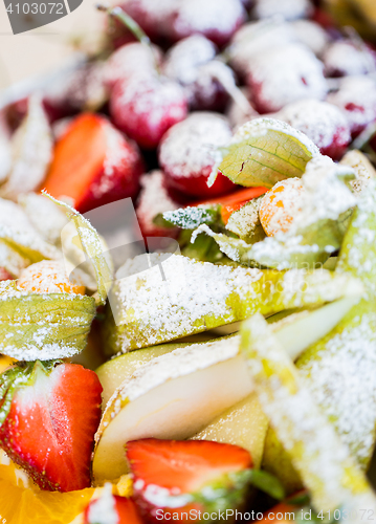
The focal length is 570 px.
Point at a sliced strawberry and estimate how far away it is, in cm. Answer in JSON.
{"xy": [93, 165], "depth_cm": 21.0}
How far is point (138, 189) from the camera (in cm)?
22.0
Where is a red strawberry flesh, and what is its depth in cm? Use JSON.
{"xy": [183, 462], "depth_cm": 14.0}
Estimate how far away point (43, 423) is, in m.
0.161
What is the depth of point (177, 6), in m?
0.239
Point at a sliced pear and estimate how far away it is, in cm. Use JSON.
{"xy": [203, 298], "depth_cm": 16.5}
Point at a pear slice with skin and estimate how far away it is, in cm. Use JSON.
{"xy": [170, 399], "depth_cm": 14.9}
